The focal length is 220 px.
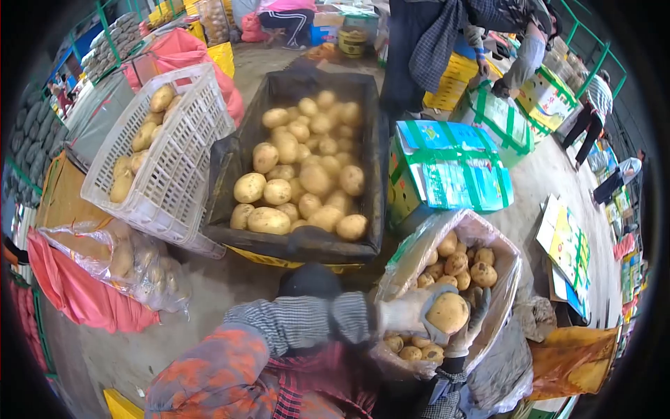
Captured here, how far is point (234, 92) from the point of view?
0.951 metres

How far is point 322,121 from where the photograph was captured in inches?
25.57

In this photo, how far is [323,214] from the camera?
47.8cm

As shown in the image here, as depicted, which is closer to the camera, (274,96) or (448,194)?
(448,194)

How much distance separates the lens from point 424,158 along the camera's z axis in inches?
23.74

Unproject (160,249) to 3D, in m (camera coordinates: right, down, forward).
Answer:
(-0.645, 0.140, 0.621)

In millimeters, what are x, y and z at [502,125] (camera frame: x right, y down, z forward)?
(804, -405, 699)

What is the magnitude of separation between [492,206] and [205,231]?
32.88 inches

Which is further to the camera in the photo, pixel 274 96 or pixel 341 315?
pixel 274 96

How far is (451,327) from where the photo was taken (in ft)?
0.896

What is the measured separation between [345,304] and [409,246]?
0.311 m

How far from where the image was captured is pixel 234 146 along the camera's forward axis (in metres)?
0.507

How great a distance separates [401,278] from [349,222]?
0.204 metres

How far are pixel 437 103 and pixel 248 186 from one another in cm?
122.7

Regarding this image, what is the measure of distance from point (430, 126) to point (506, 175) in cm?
36.1

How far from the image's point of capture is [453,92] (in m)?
0.990

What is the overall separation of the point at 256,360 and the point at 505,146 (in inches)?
46.44

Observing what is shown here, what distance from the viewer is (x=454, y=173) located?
0.589 meters

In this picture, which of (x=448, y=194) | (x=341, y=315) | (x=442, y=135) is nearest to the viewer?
(x=341, y=315)

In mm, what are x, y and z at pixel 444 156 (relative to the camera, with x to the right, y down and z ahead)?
(371, -180, 609)

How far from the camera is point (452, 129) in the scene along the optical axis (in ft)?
2.233

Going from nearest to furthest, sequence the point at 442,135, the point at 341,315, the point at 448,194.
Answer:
the point at 341,315 < the point at 448,194 < the point at 442,135

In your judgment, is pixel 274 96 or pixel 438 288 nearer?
pixel 438 288
